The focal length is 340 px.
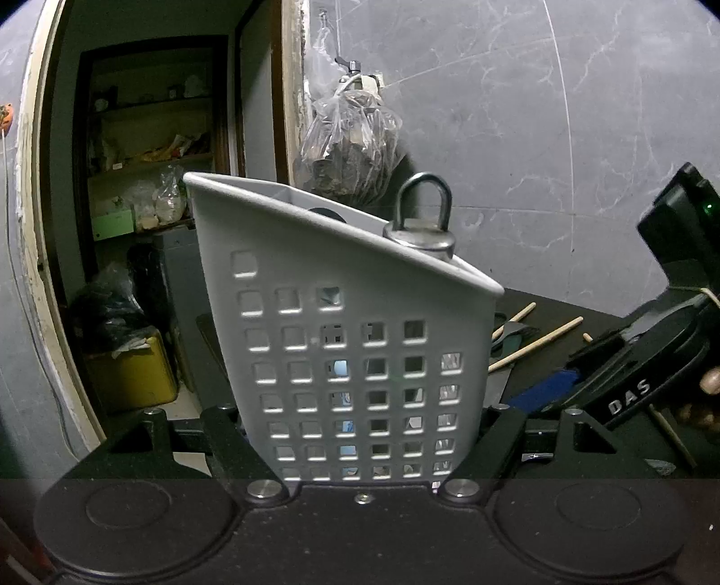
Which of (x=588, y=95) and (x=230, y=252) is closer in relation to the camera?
(x=230, y=252)

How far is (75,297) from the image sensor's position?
1.235 metres

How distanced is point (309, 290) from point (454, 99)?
653 mm

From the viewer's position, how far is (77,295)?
4.093ft

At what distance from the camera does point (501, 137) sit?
500 mm

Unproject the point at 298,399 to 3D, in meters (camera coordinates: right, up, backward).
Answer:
(-0.017, -0.023, -0.085)

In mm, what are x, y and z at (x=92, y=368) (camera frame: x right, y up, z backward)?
(-1333, -279, -1233)

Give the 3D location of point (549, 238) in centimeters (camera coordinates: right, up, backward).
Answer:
(30.3, 12.0, -48.7)

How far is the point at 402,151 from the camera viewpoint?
0.639 meters

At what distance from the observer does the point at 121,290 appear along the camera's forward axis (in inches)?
54.52

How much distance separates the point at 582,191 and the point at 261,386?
1.735ft

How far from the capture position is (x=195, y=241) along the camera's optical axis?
1036 millimetres

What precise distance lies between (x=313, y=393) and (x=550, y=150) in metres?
0.545

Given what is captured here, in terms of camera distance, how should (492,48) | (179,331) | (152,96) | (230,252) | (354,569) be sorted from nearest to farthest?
(354,569) → (230,252) → (492,48) → (179,331) → (152,96)

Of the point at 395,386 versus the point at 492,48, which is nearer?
the point at 395,386

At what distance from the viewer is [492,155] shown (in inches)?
20.79

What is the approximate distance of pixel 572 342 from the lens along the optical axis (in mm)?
354

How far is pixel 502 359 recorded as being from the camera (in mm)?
314

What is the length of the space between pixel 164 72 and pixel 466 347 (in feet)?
7.671

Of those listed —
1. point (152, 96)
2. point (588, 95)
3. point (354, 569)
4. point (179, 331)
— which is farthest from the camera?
point (152, 96)

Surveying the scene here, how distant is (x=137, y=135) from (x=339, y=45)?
1443 mm

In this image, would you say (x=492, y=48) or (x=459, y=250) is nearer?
(x=492, y=48)

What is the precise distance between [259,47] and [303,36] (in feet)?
2.721
